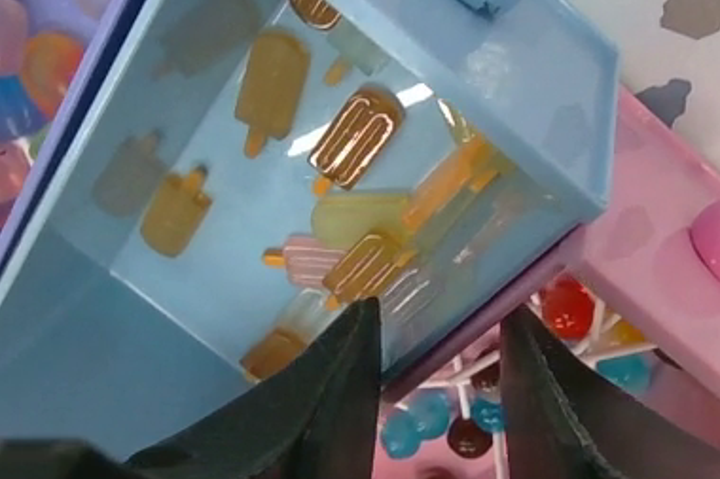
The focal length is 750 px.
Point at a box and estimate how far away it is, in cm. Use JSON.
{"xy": [160, 275], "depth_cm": 23.6}
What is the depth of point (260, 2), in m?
0.169
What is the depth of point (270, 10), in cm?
17.8
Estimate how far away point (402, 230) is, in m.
0.201
